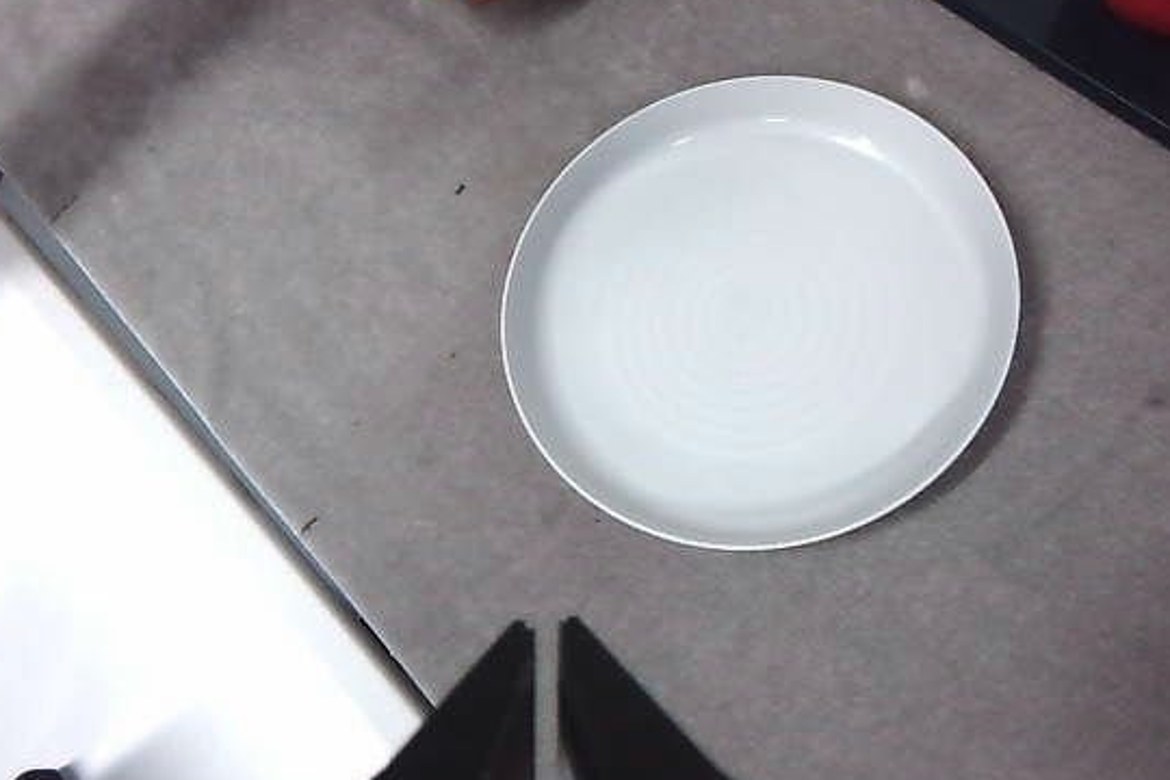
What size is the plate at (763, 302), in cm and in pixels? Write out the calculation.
Physical size ≈ 18.6 cm
Opposite edges: (527, 430), (992, 197)
Size in the image = sqrt((992 - 527)^2 + (430 - 197)^2) = 520 px
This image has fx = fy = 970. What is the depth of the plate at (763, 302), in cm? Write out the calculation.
Distance from the camera = focal length * physical size / size in the image = 970 * 18.6 / 520 = 34.7 cm
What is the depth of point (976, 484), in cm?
33.6
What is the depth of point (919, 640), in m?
0.33
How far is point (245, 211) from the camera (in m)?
0.46
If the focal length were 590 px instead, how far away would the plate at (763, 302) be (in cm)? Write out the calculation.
Distance from the camera = focal length * physical size / size in the image = 590 * 18.6 / 520 = 21.1 cm
